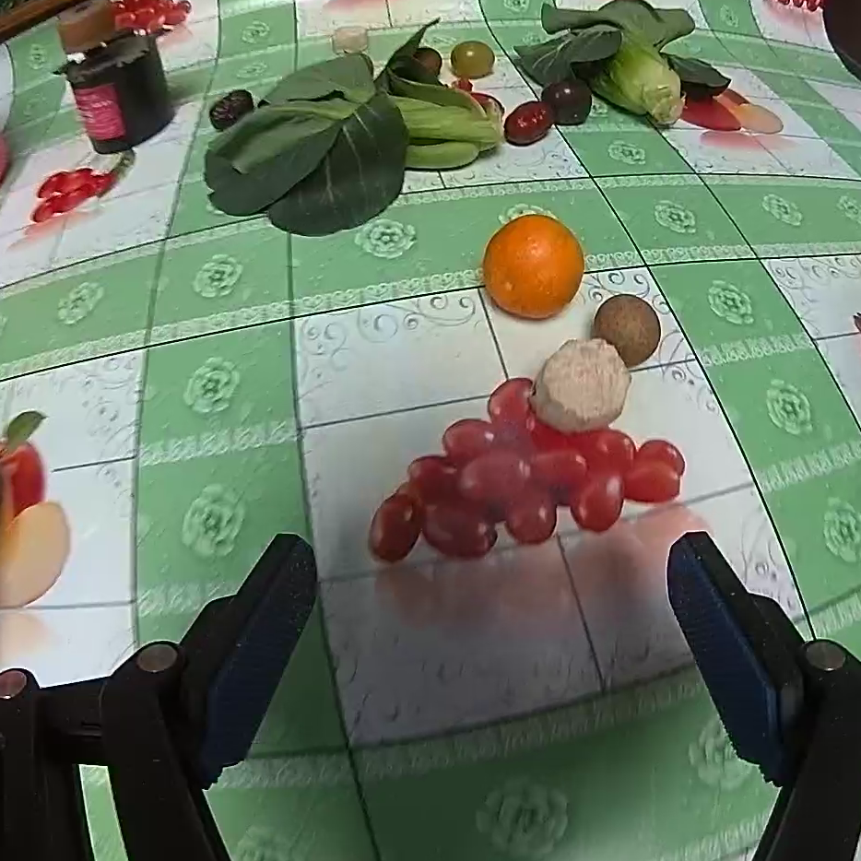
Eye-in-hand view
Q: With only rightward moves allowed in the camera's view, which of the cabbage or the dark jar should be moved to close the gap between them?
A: The dark jar.
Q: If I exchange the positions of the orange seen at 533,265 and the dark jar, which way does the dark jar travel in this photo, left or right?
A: Right.
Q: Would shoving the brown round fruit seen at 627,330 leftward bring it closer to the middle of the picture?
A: Yes.
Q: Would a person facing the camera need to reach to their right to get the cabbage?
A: No.
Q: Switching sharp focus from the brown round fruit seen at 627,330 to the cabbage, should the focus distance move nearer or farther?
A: Farther.
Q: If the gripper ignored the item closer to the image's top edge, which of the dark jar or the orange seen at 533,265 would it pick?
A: The orange.
